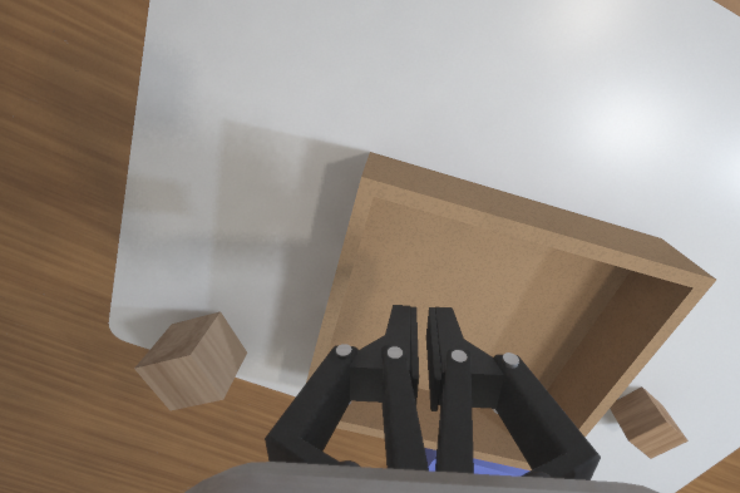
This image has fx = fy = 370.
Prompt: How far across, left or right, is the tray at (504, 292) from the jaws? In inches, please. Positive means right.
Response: 2.0

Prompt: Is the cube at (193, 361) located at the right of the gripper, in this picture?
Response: no

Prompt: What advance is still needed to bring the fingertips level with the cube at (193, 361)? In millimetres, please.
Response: 33

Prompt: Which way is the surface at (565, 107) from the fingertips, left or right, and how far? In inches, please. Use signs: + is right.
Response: 2.6

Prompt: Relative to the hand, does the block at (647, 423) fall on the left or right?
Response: right

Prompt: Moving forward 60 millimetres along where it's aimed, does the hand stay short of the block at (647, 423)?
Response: no

